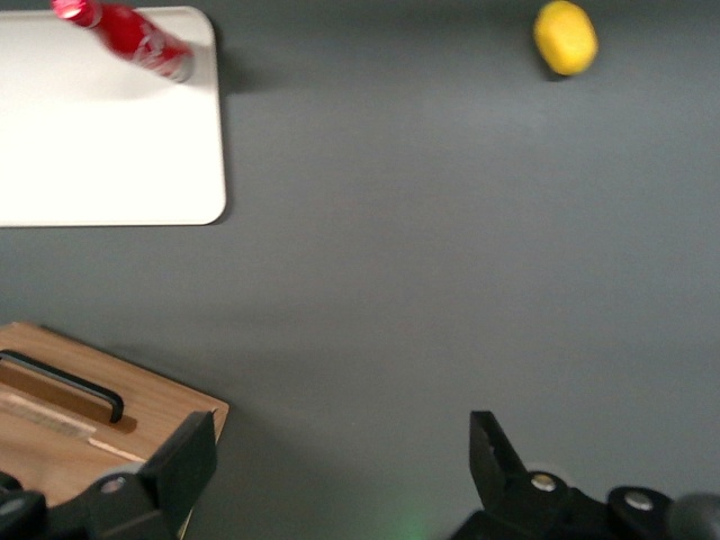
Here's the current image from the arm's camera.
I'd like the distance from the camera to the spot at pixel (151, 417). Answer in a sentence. Its depth is about 55.1 cm.
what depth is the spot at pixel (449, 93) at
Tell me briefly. Somewhere near 54.9 cm.
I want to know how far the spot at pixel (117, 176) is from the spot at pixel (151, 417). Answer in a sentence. It's about 32.6 cm.
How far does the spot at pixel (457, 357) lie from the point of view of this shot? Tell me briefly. 62.2 cm, roughly.
